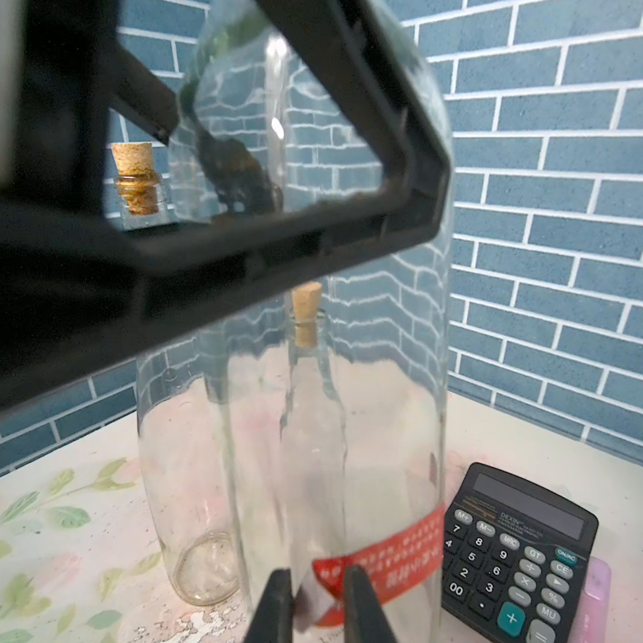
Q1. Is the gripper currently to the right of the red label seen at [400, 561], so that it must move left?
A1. No.

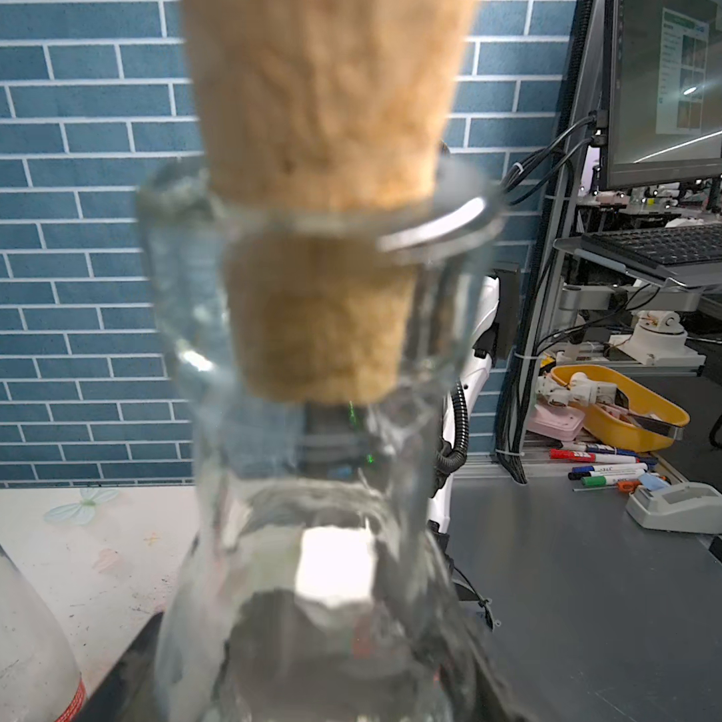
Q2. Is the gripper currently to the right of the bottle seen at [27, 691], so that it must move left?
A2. Yes.

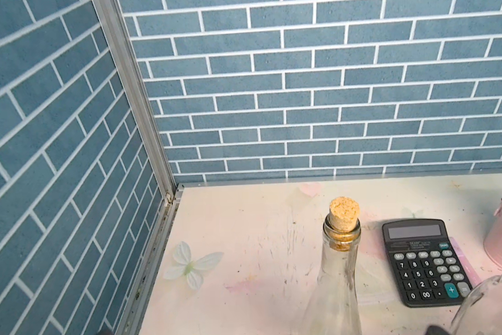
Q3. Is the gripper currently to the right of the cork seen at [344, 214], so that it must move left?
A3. No.

